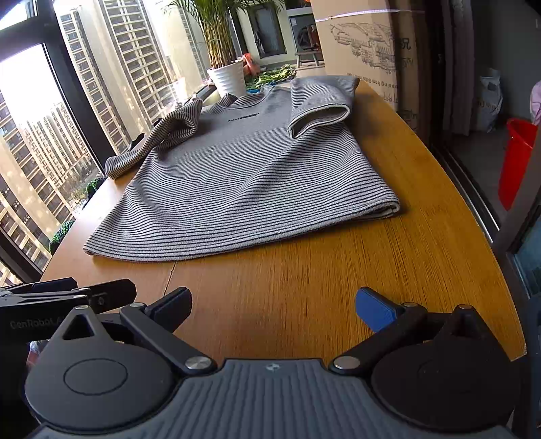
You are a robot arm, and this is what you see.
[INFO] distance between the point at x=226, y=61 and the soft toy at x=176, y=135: Not in this picture.
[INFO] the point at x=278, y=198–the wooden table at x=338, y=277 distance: 96 mm.
